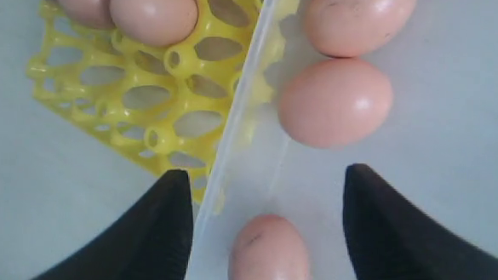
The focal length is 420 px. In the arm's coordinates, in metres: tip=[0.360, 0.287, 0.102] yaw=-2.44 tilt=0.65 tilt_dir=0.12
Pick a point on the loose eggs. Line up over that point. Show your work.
Loose eggs: pixel (334, 102)
Going straight down, the gripper lands at: (381, 144)
Offset right in the image ≈ -0.010 m
Offset up in the image ≈ 0.023 m
Image right, in the arm's axes = (cos(yaw), sin(yaw)) = (cos(-2.44), sin(-2.44)) = (-0.764, -0.645)
Image up, in the arm's axes = (-sin(yaw), cos(yaw)) = (0.645, -0.764)
Move = offset right · image right + offset up · image up = -0.010 · (-0.764, -0.645) + 0.023 · (0.645, -0.764) = (0.022, -0.011) m
New position = tip + move = (0.360, 0.287) + (0.022, -0.011) = (0.382, 0.276) m
Length of the move = √(0.022² + (-0.011)²) = 0.025 m
Lined up before the move (within 0.02 m)? 0.025 ≥ 0.02, so no
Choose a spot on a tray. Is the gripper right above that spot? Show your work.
Tray: pixel (151, 106)
Going straight down, the gripper lands at: (381, 144)
Offset right in the image ≈ -0.146 m
Offset up in the image ≈ 0.012 m
Image right, in the arm's axes = (cos(yaw), sin(yaw)) = (cos(-2.44), sin(-2.44)) = (-0.764, -0.645)
Image up, in the arm's axes = (-sin(yaw), cos(yaw)) = (0.645, -0.764)
Move = offset right · image right + offset up · image up = -0.146 · (-0.764, -0.645) + 0.012 · (0.645, -0.764) = (0.119, 0.085) m
New position = tip + move = (0.360, 0.287) + (0.119, 0.085) = (0.479, 0.372) m
Length of the move = √(0.119² + 0.085²) = 0.146 m
Lined up (within 0.02 m)? 0.146 ≥ 0.02, so no
